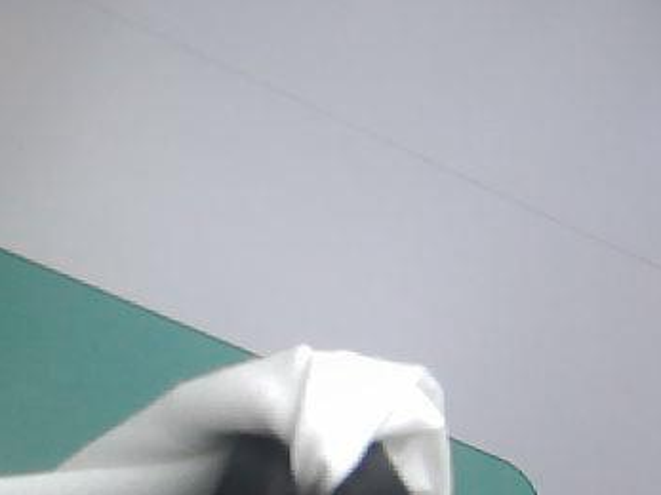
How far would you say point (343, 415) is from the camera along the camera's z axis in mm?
113

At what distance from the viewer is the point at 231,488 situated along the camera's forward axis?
99 mm

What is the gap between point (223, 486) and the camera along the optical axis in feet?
0.327

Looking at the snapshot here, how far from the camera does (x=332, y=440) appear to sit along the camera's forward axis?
0.110m
